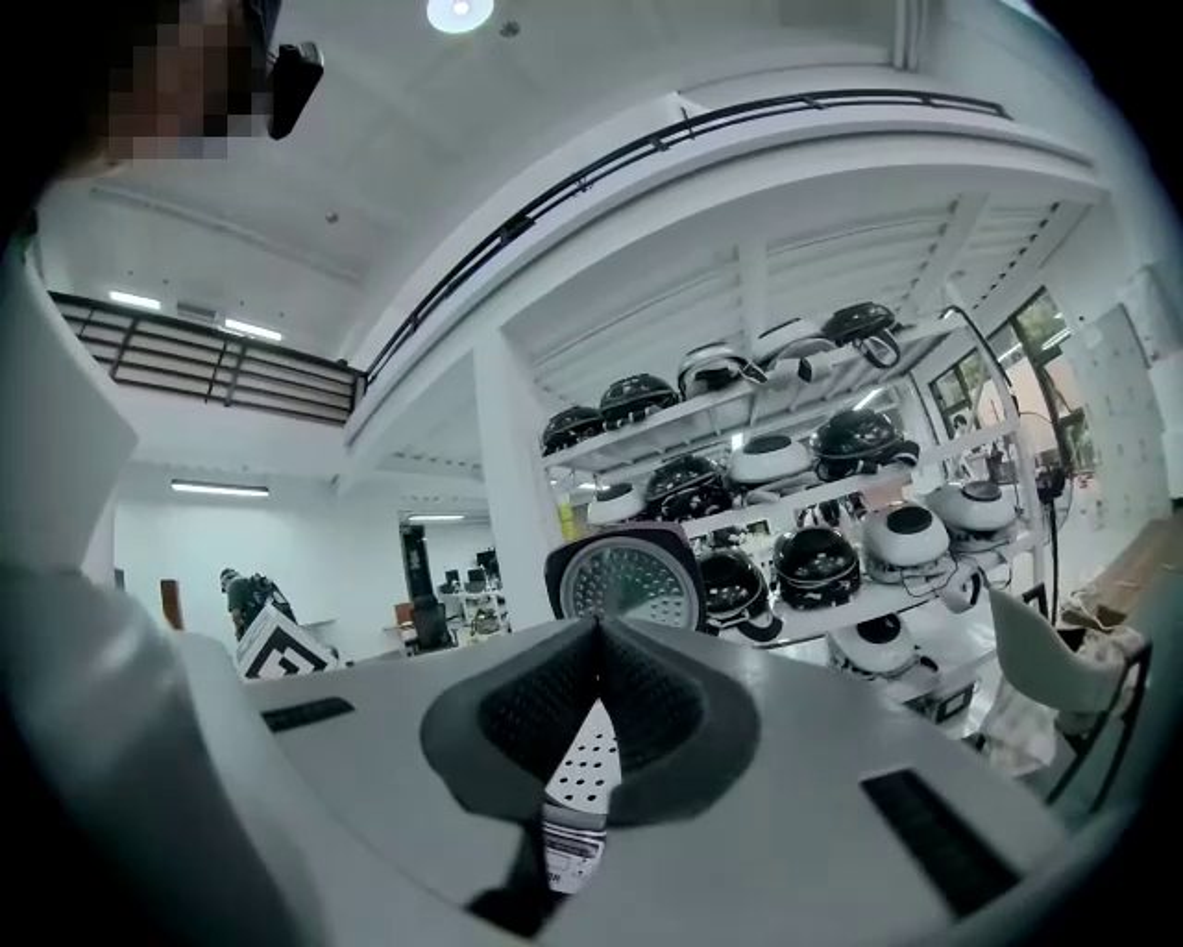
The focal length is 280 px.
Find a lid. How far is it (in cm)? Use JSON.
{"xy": [627, 576], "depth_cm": 44.5}
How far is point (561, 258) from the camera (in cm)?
119.6
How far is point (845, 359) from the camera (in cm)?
71.4
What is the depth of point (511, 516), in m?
1.222
